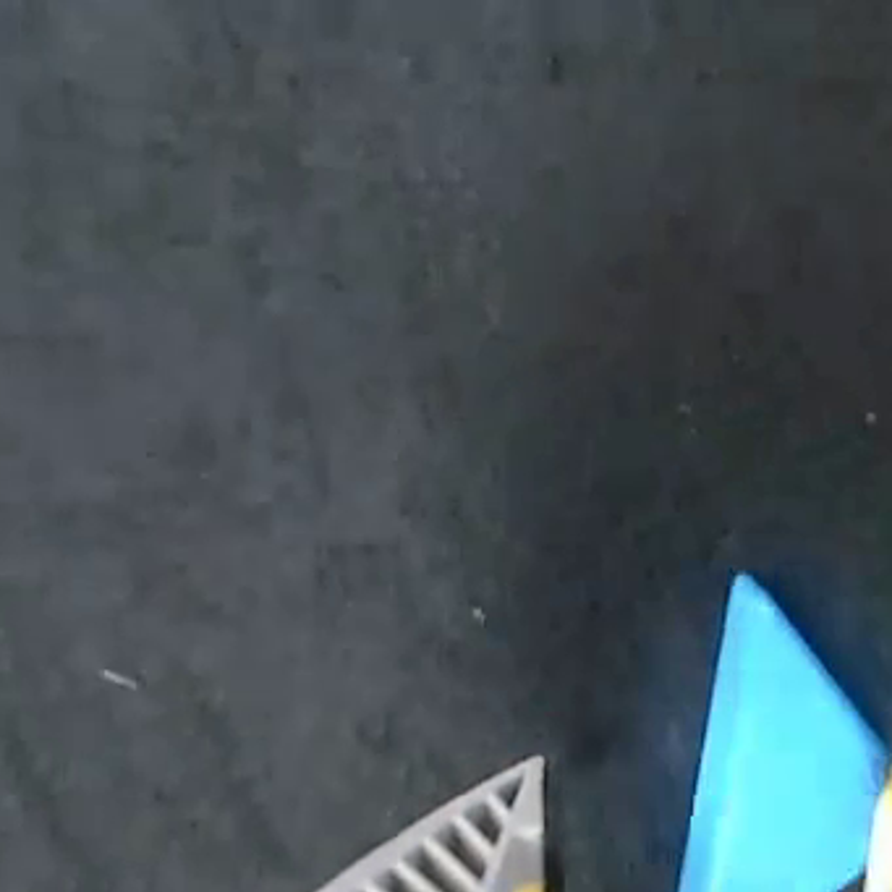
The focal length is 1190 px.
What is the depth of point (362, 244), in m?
0.103
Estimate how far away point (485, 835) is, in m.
0.114
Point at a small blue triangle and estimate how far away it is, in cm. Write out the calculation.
Pixel: (791, 757)
Edges: (698, 788), (873, 818)
Size in the image = √((873 − 698)² + (818 − 788)²) = 178 px
Real size ≈ 1.8 cm
Distance = focal length × real size ÷ size in the image = 1190 × 1.8 ÷ 178 = 12.0 cm
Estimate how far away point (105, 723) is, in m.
0.121
